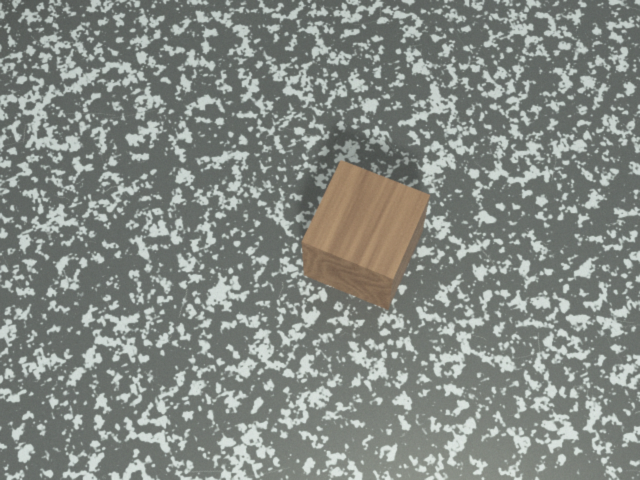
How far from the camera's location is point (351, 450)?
1.719 feet

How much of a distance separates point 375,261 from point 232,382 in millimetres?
93

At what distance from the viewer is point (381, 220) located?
20.37 inches

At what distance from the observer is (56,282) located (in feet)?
1.82

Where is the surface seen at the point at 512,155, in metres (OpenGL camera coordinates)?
(0.100, 0.044, -0.580)

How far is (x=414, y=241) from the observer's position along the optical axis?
53.9 cm

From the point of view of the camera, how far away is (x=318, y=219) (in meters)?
0.52

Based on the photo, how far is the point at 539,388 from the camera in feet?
1.75

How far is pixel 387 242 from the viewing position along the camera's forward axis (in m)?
0.51

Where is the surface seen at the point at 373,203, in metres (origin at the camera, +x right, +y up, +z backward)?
(0.025, 0.017, -0.521)

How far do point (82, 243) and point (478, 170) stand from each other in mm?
206

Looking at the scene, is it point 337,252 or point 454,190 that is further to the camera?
point 454,190

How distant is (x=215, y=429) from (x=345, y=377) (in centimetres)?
6.7

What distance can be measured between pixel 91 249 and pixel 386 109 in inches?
6.70

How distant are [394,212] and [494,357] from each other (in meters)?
0.09

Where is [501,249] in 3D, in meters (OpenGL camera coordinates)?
(0.091, -0.005, -0.561)

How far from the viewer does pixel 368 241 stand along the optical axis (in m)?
0.51

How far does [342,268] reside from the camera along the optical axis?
1.716 ft

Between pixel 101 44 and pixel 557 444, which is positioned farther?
pixel 101 44

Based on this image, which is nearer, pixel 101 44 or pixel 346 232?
pixel 346 232

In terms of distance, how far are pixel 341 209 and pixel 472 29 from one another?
15.3cm
